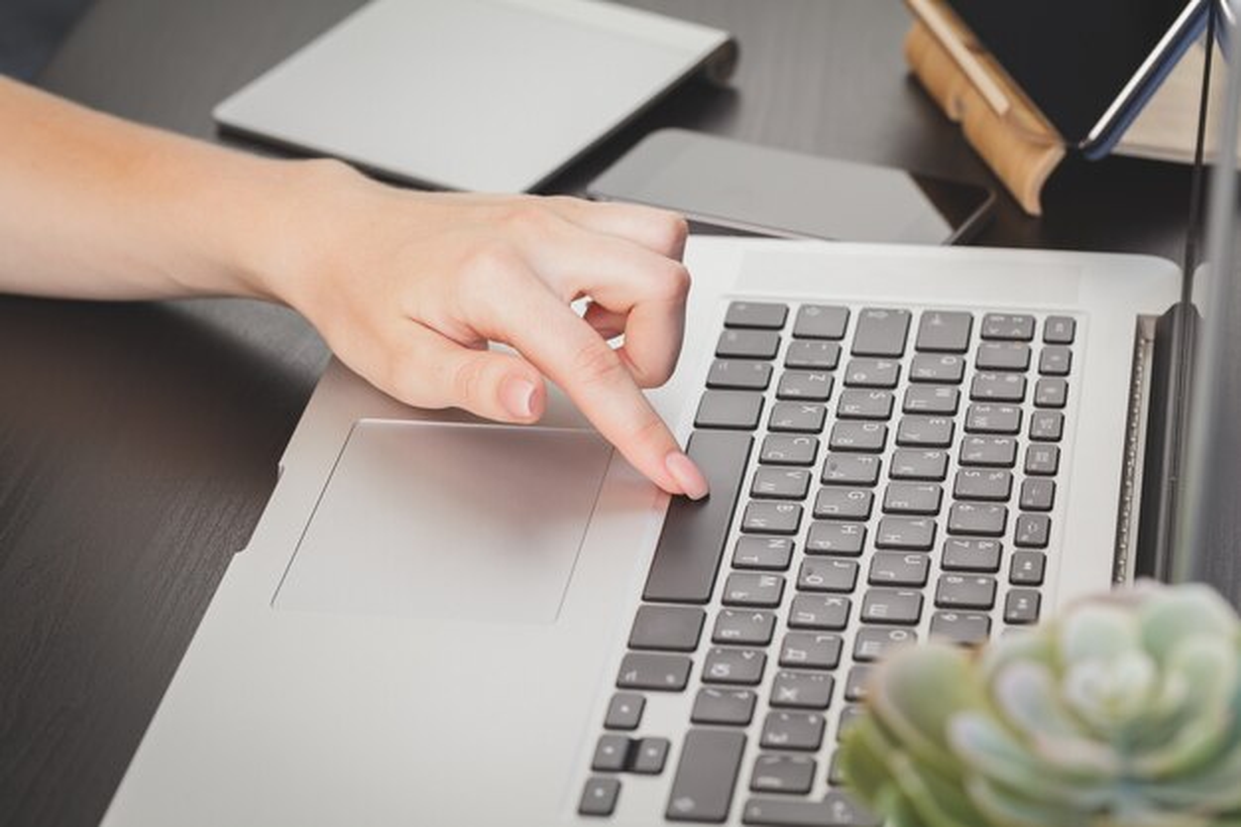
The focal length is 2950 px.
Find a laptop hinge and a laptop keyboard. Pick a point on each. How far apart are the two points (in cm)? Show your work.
Laptop hinge: pixel (1156, 447), depth ~ 99.7 cm
Laptop keyboard: pixel (833, 544), depth ~ 97.3 cm
Difference in the image plane ~ 11.5 cm
Depth difference = 99.7 - 97.3 = 2.4 cm
Total distance = sqrt(difference in the image plane**2 + depth difference**2) = sqrt(11.5**2 + 2.4**2) = 11.7 cm
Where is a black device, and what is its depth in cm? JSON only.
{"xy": [789, 193], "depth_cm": 117.3}
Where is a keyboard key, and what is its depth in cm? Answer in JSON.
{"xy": [698, 522], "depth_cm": 99.3}
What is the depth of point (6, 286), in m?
1.16
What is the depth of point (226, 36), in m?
1.32
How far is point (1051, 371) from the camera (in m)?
1.03
